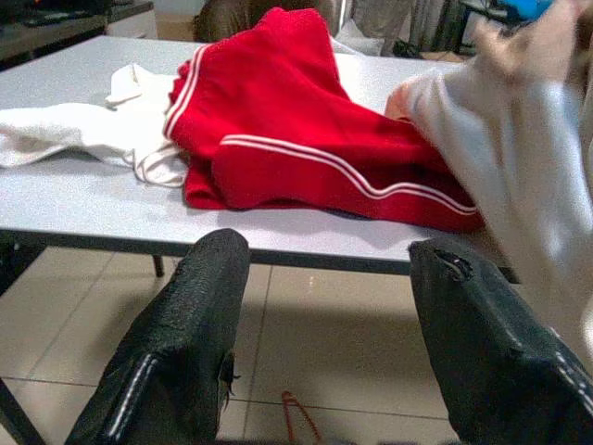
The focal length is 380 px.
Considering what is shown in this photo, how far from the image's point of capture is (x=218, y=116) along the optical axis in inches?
13.13

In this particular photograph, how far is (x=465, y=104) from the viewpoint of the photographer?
27.2cm

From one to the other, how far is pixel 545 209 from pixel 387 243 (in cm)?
10.5

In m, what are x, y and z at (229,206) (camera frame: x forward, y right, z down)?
(0.309, -0.057, -0.013)

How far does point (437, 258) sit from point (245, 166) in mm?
215

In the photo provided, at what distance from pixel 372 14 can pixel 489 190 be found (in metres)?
1.449

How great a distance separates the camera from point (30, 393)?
0.851 m

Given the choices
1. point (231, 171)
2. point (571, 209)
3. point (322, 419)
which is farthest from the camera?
point (322, 419)

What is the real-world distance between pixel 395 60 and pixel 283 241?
667 mm

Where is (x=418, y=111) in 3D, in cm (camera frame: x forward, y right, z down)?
(30.5, 9.6, -8.9)

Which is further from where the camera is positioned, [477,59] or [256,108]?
[256,108]

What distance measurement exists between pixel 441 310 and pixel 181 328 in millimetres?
53

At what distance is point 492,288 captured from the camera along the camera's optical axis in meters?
0.070

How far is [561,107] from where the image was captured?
0.702 feet

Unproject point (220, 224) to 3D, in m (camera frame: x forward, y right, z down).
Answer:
(0.296, -0.062, 0.002)

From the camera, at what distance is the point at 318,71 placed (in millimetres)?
363

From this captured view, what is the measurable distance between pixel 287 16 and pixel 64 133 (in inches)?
9.53

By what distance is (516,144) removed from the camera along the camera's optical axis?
0.780 feet

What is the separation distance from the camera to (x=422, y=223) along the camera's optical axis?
30.1 cm

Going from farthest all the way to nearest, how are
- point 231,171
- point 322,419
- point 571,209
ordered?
point 322,419 → point 231,171 → point 571,209

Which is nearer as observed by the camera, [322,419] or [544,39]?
[544,39]

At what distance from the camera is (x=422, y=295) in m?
0.092

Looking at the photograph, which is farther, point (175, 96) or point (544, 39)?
point (175, 96)
